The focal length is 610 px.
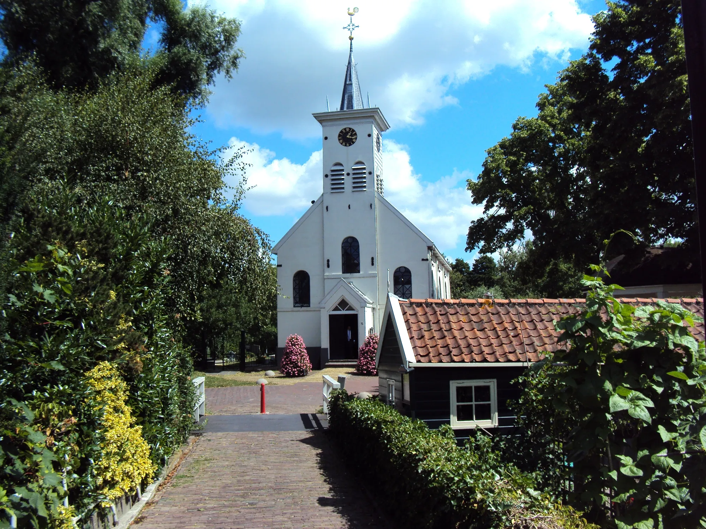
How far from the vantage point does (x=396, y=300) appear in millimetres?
10711

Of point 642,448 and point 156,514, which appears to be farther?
point 156,514

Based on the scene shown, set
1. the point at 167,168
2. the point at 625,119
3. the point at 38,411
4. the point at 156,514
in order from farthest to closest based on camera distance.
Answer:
the point at 625,119 → the point at 167,168 → the point at 156,514 → the point at 38,411

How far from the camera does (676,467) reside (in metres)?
4.37

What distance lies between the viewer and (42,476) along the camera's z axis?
4680mm

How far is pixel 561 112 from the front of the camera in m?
26.5

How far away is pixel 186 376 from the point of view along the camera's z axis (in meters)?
12.2

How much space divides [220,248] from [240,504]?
817 centimetres

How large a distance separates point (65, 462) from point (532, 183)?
24.0 m

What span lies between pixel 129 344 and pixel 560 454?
18.1 ft

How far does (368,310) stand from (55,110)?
21611 mm

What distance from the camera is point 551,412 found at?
7.50 meters

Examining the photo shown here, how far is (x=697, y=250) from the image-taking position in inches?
713

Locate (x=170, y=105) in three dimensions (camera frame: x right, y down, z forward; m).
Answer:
(-4.36, -3.81, 14.57)

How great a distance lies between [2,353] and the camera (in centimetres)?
519

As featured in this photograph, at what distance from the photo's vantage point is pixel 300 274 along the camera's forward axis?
33812mm

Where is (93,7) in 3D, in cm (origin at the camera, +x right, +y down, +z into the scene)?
(-694, -687, 1625)

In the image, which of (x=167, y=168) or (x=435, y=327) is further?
(x=167, y=168)

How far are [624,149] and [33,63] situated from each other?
52.0ft

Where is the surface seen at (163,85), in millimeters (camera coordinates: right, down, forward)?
(-4822, -4561, 15500)

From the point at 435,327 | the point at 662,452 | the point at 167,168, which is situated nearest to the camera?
the point at 662,452

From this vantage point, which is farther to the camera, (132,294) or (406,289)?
(406,289)

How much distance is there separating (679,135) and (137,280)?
50.6ft
